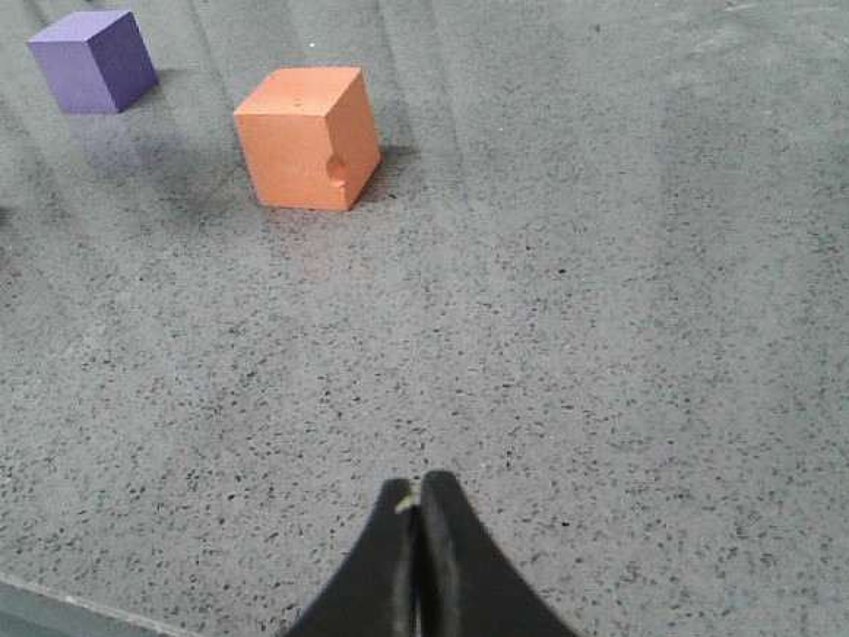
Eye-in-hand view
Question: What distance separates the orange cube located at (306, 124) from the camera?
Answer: Relative to the camera, the orange cube located at (306, 124) sits at a depth of 39.0 cm.

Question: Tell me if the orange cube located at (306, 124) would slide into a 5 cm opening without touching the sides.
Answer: No

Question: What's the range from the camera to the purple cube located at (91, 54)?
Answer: The purple cube located at (91, 54) has a depth from the camera of 55.7 cm.

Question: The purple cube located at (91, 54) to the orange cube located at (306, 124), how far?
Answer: The 3D distance between the purple cube located at (91, 54) and the orange cube located at (306, 124) comes to 27.5 cm.

